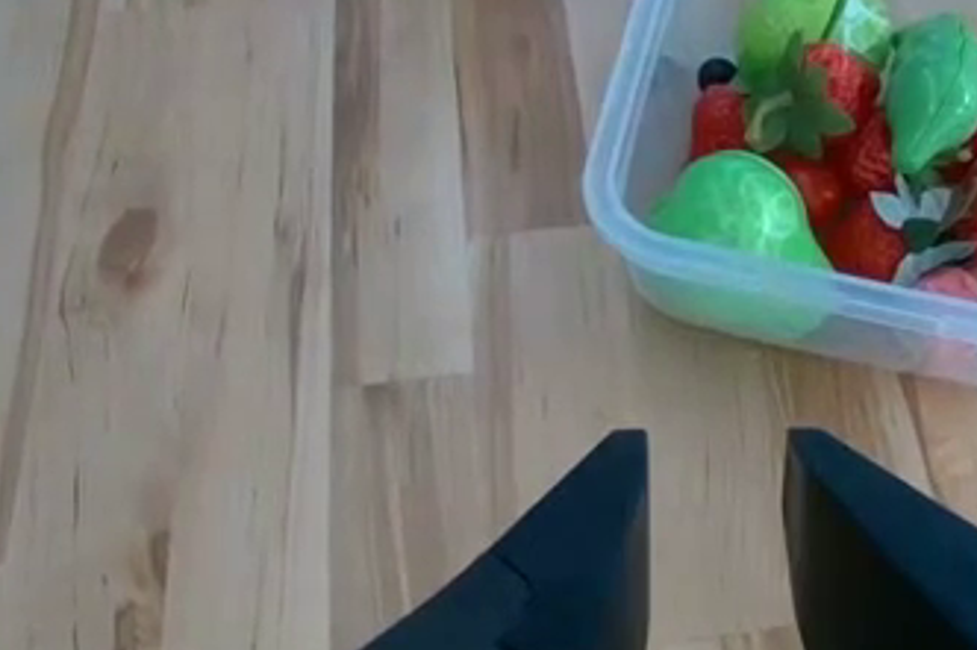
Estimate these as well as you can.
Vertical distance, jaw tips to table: 16.4 cm
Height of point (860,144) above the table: 3.3 cm
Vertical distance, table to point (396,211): 0.0 cm
